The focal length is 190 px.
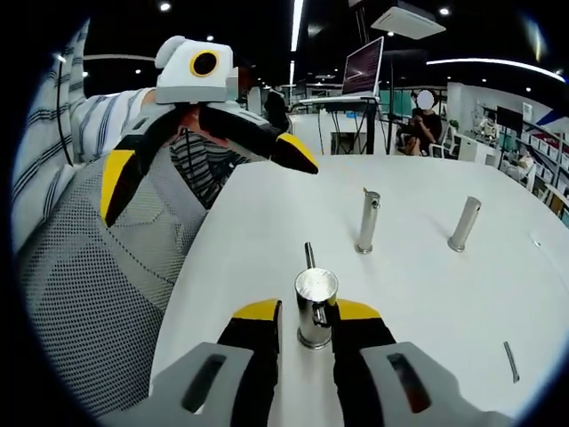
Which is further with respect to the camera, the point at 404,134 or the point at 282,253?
the point at 404,134

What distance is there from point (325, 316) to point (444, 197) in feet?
1.11

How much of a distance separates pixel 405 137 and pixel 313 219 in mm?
2189

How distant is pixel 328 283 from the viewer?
80mm

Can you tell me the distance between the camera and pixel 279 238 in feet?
0.69

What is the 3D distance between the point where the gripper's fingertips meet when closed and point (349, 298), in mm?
41

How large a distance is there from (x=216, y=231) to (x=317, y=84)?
5.15 m

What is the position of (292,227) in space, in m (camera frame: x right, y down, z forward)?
(-0.003, 0.012, 0.226)

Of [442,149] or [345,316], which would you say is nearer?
[345,316]

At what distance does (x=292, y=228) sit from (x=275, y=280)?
0.08 m

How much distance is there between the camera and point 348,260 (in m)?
0.17

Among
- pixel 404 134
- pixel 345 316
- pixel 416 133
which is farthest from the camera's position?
pixel 404 134

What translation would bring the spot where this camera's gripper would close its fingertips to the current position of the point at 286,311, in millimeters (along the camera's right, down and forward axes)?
(-11, 11, 7)

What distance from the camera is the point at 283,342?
11.0 cm

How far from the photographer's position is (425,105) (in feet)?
4.72

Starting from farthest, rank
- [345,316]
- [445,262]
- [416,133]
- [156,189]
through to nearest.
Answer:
1. [416,133]
2. [156,189]
3. [445,262]
4. [345,316]

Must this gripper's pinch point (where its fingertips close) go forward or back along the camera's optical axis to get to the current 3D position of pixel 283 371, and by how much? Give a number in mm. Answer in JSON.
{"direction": "back", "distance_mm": 34}

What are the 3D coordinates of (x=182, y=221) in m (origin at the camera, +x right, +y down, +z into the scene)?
(-0.165, 0.005, 0.240)

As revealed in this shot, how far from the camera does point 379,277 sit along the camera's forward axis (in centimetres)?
15.1

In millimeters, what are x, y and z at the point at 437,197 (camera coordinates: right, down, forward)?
(258, -36, 270)

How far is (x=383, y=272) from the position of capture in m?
0.16

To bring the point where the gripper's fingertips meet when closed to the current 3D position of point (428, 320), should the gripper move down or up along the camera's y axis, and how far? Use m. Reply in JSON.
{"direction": "down", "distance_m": 0.020}

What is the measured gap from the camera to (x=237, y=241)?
210 millimetres

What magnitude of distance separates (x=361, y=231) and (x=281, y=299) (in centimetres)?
9.6

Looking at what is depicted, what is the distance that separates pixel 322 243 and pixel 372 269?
0.202 ft

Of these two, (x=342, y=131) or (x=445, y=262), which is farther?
(x=342, y=131)

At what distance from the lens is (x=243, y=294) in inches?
5.79
